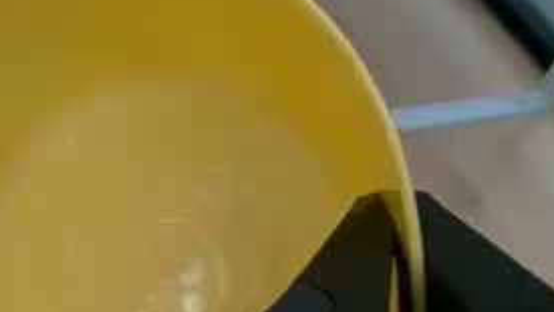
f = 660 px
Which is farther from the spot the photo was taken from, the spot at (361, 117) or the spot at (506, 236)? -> The spot at (506, 236)
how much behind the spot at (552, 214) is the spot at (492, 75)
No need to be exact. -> 68 mm
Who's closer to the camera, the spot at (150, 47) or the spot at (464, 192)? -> The spot at (150, 47)
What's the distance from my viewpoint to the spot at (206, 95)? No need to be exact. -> 143 mm
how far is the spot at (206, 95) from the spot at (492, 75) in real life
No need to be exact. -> 312 mm
